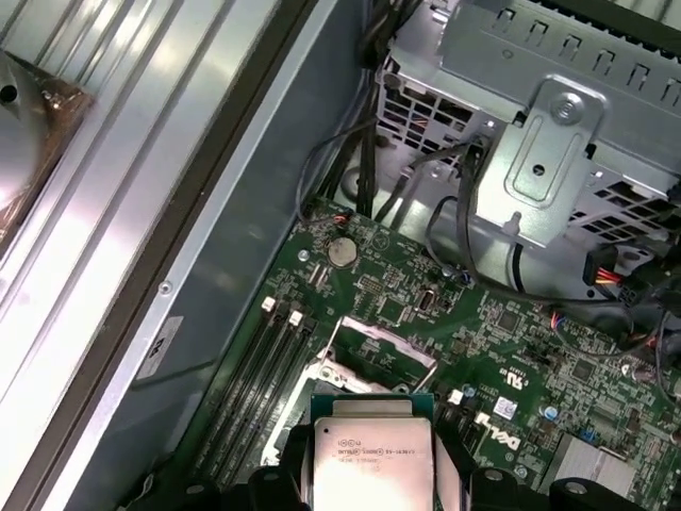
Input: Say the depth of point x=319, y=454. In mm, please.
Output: Point x=319, y=454 lies at roughly 149mm from the camera.
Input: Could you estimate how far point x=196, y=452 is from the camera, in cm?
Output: In this image, the depth of point x=196, y=452 is roughly 28.5cm.
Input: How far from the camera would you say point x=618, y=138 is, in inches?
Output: The camera sees point x=618, y=138 at a depth of 8.5in.
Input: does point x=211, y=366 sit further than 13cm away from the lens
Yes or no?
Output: Yes
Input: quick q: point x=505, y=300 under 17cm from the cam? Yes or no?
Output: No
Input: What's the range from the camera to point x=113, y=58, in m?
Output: From the viewpoint of this photo, point x=113, y=58 is 0.348m away.
